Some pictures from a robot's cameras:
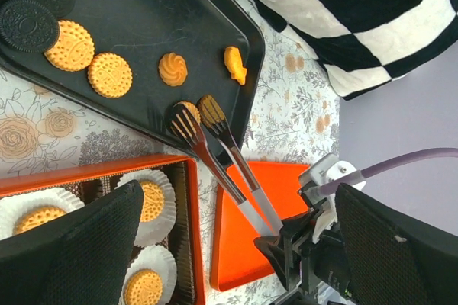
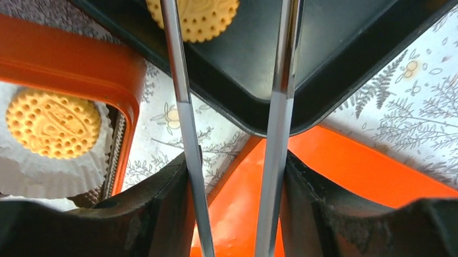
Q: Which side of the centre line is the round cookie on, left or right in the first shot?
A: left
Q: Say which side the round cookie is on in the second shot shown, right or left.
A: left
